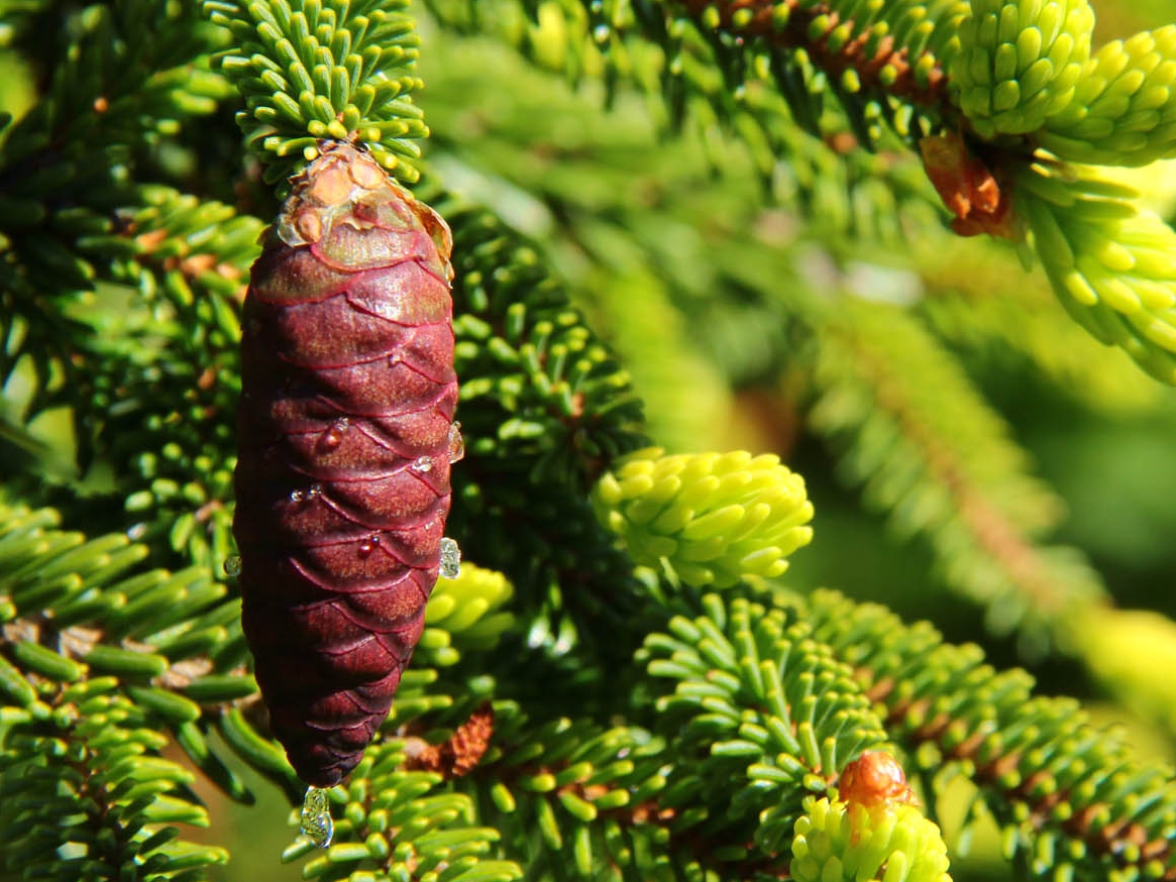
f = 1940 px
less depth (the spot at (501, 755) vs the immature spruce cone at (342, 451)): The immature spruce cone at (342, 451).
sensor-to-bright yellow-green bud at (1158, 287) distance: 190 mm.
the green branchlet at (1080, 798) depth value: 206 mm.
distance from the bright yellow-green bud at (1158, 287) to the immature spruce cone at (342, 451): 79 mm.
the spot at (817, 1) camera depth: 199 mm.
